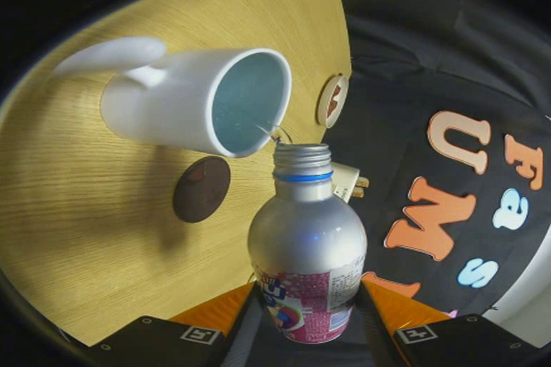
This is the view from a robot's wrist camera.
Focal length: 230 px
[request] If the photo were rotated 180 degrees, which side of the white mug would the silver bottle seen at (306, 236) be on, right or left?
[reply] left
[request] Is it wrong to say the white mug isn't to the right of the silver bottle seen at (306, 236)?
[reply] no
